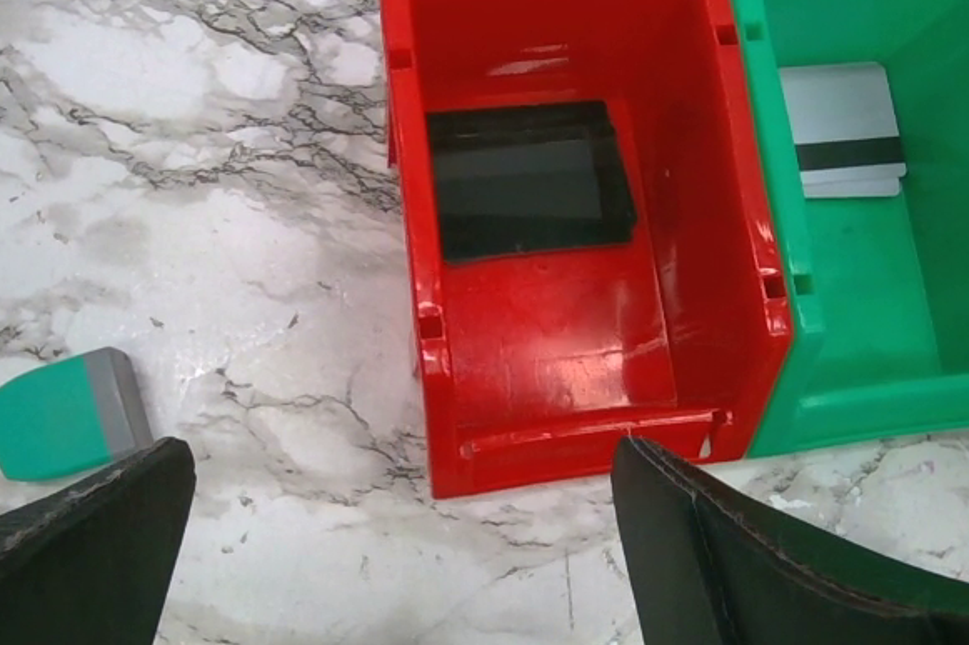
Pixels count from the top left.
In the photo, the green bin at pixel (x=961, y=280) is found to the right of the gripper.
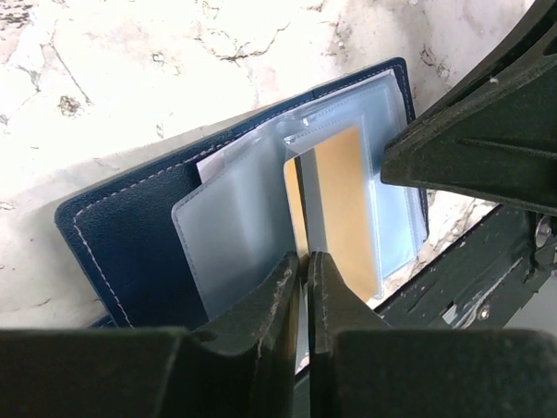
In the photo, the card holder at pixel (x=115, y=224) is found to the left of the gripper.
